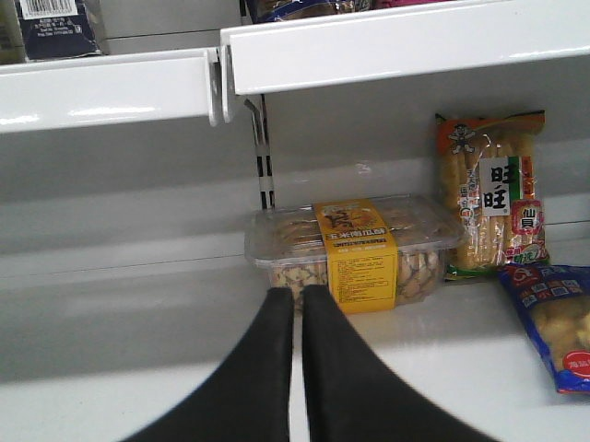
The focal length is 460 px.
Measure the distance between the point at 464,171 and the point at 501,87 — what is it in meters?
0.12

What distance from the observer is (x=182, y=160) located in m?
0.59

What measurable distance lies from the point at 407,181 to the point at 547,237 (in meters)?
0.22

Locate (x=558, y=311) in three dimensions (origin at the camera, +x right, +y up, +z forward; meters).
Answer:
(0.249, -0.099, 0.433)

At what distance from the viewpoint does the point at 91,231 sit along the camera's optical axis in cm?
62.6

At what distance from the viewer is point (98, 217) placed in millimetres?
619

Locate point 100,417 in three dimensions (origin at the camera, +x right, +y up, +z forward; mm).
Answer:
(-172, -187, 409)

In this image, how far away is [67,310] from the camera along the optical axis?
58.9 centimetres

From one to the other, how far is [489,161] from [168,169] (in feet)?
1.31

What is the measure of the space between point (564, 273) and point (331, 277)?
249mm

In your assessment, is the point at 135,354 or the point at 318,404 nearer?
the point at 318,404

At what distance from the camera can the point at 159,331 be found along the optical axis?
52.6 centimetres

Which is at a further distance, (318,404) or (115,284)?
(115,284)

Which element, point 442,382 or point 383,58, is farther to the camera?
point 442,382

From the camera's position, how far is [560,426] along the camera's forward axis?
351 millimetres

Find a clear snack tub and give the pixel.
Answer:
(354, 245)

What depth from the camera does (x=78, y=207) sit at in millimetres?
614

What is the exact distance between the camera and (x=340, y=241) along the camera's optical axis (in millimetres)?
481
